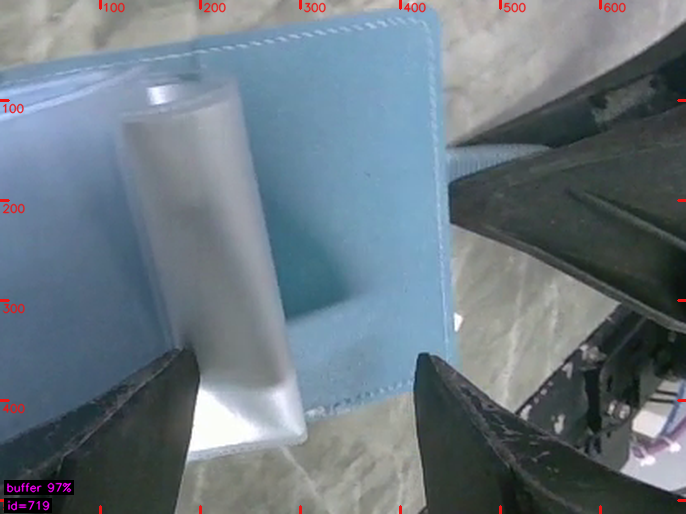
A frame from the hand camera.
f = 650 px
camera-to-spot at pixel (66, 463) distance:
3.2 inches.
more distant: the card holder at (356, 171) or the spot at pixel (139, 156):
The card holder at (356, 171).
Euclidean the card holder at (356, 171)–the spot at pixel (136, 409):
3.2 inches.
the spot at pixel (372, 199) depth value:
6.5 inches.
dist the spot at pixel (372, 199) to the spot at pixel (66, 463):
4.1 inches.
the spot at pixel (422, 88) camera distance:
6.3 inches.
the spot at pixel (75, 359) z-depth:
5.1 inches.
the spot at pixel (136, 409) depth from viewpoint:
4.2 inches.
